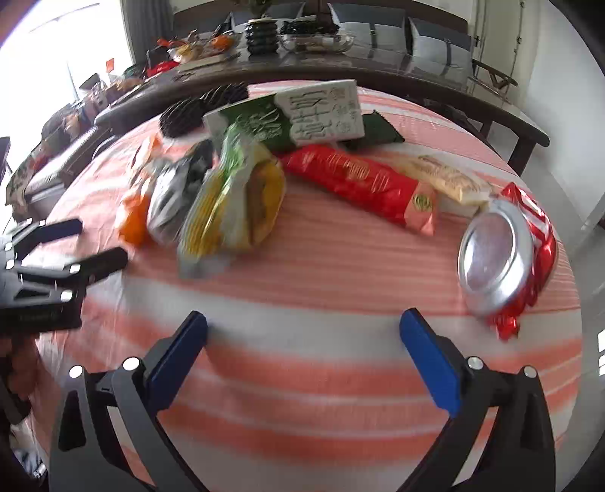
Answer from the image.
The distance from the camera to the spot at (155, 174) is 5.4 inches.
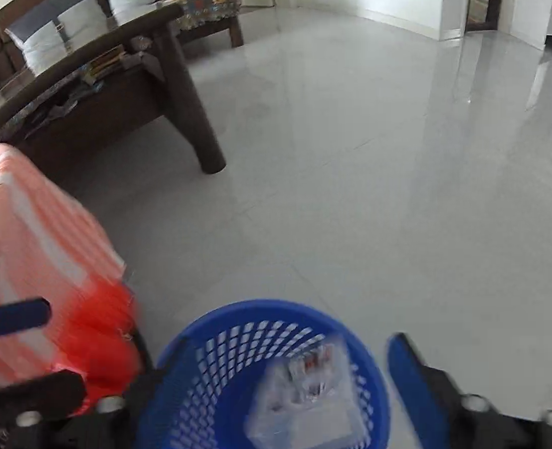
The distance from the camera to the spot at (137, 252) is 27.8 inches.
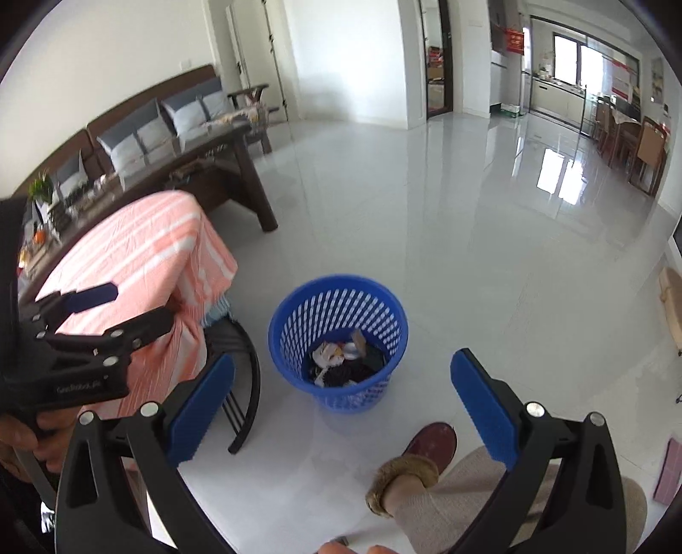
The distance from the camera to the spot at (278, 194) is 52.8 inches.
